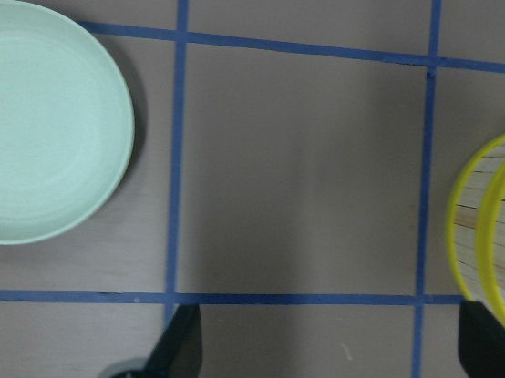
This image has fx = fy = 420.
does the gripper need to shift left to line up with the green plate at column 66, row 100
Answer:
Yes
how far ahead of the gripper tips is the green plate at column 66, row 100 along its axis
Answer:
About 8.8 in
